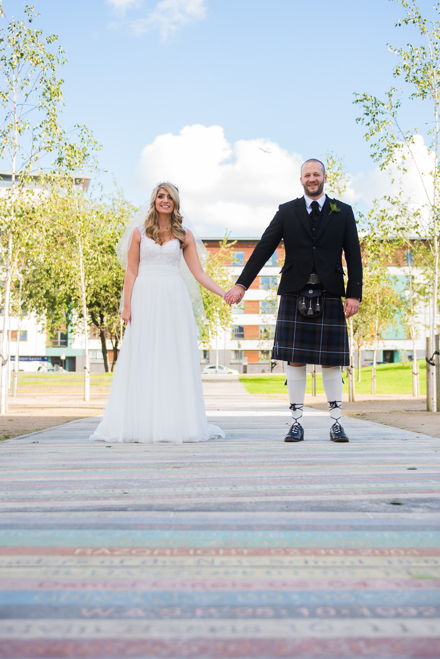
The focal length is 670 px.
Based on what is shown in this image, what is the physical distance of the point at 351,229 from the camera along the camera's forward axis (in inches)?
239

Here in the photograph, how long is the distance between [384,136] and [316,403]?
7703mm

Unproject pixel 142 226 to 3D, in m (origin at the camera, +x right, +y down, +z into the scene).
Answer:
(-0.75, -1.01, 6.60)

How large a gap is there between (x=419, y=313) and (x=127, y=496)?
48.2m

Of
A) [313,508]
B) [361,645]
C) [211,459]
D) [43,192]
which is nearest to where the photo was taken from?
[361,645]

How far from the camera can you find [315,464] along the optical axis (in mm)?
4127

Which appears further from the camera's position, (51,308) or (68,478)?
(51,308)

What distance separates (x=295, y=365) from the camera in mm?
6167

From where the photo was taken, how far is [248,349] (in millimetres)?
71992

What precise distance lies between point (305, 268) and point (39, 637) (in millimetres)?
4764

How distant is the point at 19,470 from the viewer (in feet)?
12.9

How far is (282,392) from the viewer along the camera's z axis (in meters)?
28.8

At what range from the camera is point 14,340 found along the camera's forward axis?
63.7 m

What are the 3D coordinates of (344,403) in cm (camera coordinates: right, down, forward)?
(333, 199, 1774)

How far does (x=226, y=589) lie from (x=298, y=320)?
4.39 meters

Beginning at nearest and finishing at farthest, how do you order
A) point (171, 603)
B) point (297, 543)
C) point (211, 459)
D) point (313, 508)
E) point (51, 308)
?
point (171, 603)
point (297, 543)
point (313, 508)
point (211, 459)
point (51, 308)

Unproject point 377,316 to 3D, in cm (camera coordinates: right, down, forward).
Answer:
(763, -62, 3221)

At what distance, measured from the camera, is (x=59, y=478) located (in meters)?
3.62

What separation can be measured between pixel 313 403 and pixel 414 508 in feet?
50.3

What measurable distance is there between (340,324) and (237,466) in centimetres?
239

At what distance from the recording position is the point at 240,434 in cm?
658

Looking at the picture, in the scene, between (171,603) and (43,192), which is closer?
(171,603)
